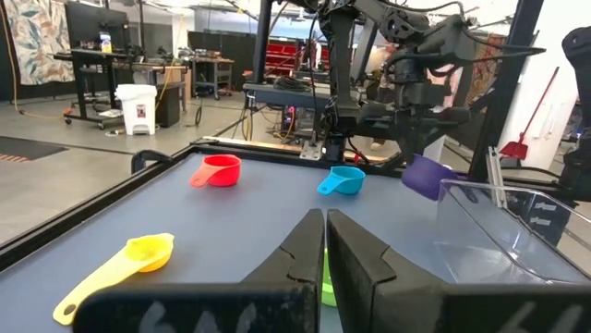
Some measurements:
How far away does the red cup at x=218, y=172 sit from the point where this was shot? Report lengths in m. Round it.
0.58 metres from the camera.

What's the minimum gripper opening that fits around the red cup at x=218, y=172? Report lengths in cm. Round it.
Just about 9 centimetres.

